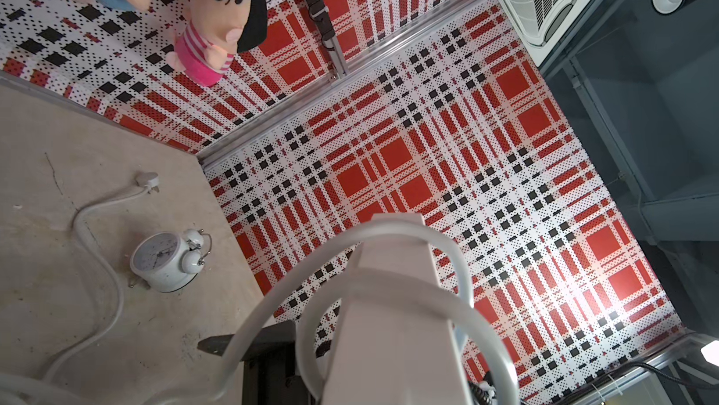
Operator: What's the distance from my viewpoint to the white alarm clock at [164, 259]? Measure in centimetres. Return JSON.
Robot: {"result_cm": 44.9}
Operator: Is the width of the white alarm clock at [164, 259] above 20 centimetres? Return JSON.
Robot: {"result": false}
